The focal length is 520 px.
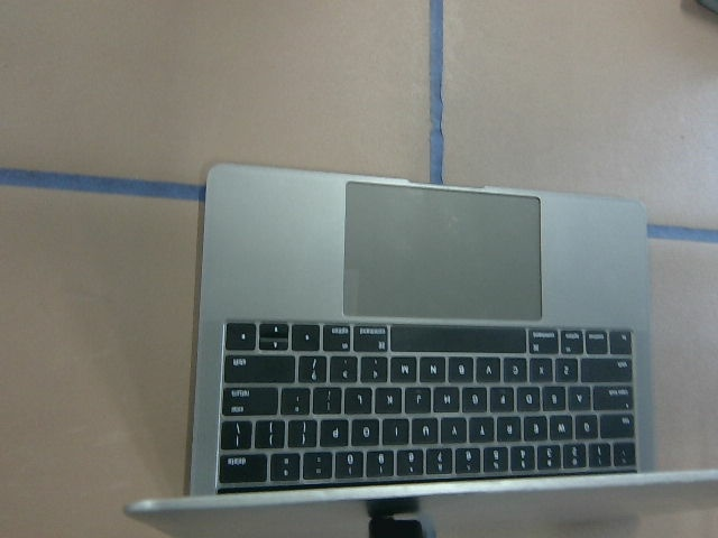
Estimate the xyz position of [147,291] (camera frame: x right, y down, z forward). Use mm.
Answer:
(-124, 12, 305)

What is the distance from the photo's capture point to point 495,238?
0.35 metres

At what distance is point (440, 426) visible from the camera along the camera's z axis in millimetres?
327

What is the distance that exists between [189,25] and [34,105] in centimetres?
10.4

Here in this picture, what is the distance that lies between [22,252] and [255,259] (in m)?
0.13

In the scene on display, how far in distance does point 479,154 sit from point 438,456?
0.20 metres

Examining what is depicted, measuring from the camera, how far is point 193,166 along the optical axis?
1.045 feet

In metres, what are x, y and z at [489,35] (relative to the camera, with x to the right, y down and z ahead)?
(0.093, -0.170, 0.374)

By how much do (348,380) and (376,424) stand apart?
0.03 metres

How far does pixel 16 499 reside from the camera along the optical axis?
280 millimetres

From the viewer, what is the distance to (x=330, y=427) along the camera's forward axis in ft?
1.02

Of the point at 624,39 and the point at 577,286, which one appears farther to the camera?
the point at 624,39

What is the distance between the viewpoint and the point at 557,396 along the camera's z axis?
0.35 meters

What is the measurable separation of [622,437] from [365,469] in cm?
17.9

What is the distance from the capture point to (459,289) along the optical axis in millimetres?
339

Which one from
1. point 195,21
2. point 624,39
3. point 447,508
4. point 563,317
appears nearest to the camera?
point 447,508

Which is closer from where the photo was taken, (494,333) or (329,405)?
(329,405)

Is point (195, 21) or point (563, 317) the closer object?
point (195, 21)

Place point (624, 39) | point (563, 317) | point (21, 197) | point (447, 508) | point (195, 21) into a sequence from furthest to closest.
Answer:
point (624, 39) → point (563, 317) → point (195, 21) → point (21, 197) → point (447, 508)

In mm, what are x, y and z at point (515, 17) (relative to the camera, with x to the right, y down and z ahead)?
(114, -186, 380)

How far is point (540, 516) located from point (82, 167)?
1.023 feet

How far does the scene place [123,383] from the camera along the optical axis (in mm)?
297

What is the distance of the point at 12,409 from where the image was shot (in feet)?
0.93
